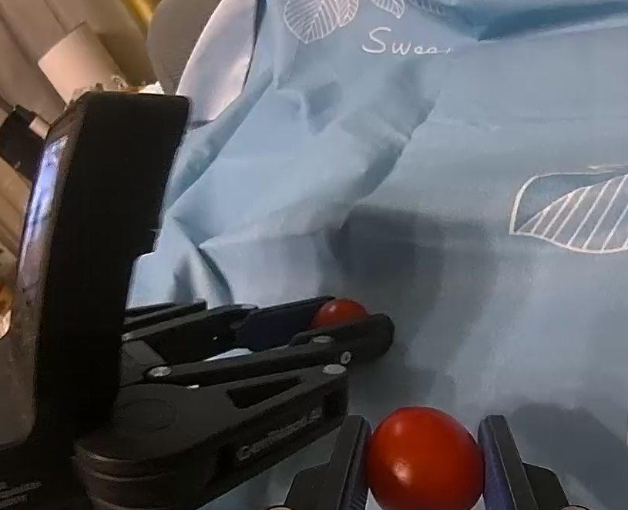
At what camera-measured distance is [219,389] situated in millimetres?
131

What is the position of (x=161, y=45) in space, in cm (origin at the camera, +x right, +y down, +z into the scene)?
(-23.1, -29.9, 61.5)

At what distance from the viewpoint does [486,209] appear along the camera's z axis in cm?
19.5

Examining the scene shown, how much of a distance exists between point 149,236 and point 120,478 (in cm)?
5.4

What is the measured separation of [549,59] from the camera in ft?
1.014

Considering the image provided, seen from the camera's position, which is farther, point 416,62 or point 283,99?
point 283,99

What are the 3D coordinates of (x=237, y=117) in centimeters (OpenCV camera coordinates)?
(-8.3, -14.2, 47.6)

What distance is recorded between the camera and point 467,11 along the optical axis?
1.213 feet

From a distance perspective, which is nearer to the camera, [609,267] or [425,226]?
[609,267]

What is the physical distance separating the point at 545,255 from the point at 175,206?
1.026ft

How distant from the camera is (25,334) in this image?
9.2 cm

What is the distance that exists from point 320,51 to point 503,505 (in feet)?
1.479

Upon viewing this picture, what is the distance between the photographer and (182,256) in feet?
0.944

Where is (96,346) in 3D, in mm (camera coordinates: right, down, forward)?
(-50, 19, 98)

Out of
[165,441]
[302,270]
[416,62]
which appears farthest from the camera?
[416,62]

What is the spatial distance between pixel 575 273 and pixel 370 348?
9.1 centimetres

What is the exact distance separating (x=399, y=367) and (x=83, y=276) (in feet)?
0.457

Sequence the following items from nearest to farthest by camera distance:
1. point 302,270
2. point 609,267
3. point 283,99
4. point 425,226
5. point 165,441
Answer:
point 165,441, point 609,267, point 425,226, point 302,270, point 283,99

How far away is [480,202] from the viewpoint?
7.84 inches

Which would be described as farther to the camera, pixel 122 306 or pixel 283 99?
pixel 283 99

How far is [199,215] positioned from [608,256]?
0.294 metres

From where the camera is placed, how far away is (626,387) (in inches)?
5.26

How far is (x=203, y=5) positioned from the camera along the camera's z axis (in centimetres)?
54.3
